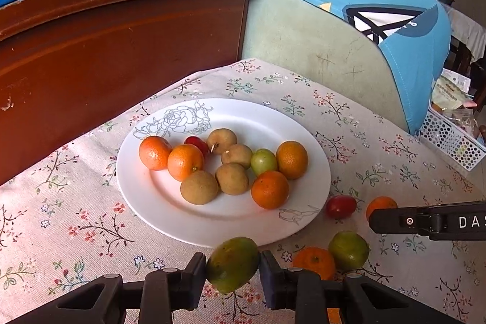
(1) Does the green fruit at (x=233, y=262) have to move farther from or closer to the camera to get to the red tomato at (x=340, y=206)?
Solution: farther
(2) To end up at the green fruit at (x=233, y=262), should the white basket at (x=438, y=131) be nudged left or right?
Solution: left
(3) Left or right: which way does the green fruit at (x=233, y=262) travel to reach the red tomato at (x=340, y=206) in this shot?
Solution: right
(4) Against the white plate at (x=152, y=193), is the red tomato at (x=340, y=206) positioned right or left in this shot?
Solution: right
(5) If the gripper fingers can only open to 1.7 centimetres, is the green fruit at (x=233, y=262) narrow enough to fit between them? Write 1 for yes and 0 for no.
Solution: 0
(6) Horizontally speaking, does the blue cover at (x=416, y=49) need to move left or right to be in the middle of the image?
Solution: left
(7) The white basket at (x=438, y=131) is the target. Does the blue cover at (x=416, y=49) need to go farther from the camera or closer to it to reach it? Answer with one word.
Solution: farther
